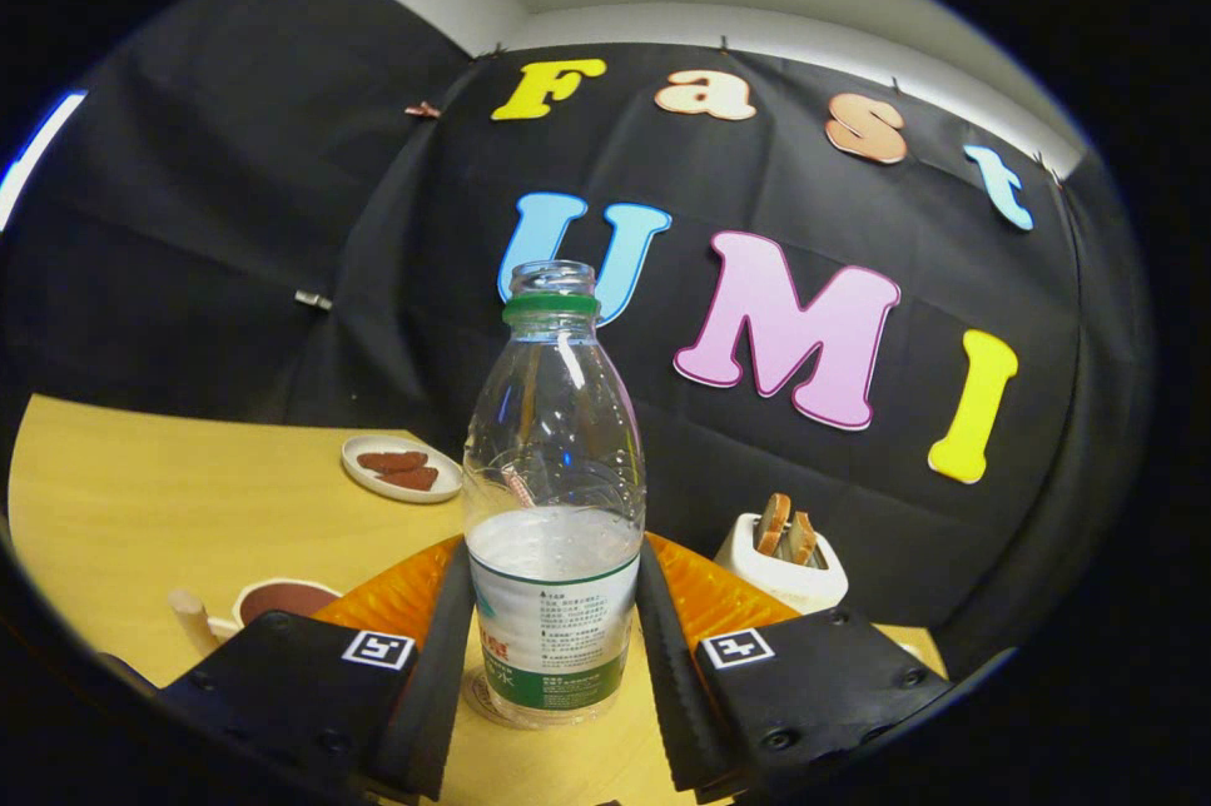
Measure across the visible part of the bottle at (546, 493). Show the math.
Real size: about 5.3 cm
Endpoints: (462, 493), (644, 493)
Apparent size = 644 - 462 = 182 px
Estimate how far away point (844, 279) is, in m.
0.546
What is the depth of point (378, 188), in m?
1.050
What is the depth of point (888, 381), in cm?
49.6
